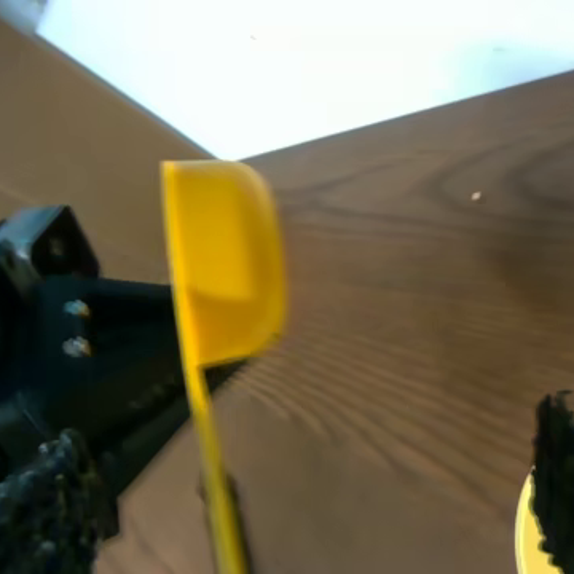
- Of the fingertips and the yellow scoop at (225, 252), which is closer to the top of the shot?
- the yellow scoop at (225, 252)
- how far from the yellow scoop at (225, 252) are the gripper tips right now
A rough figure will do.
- roughly 7 cm
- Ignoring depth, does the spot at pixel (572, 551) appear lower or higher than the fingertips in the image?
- lower
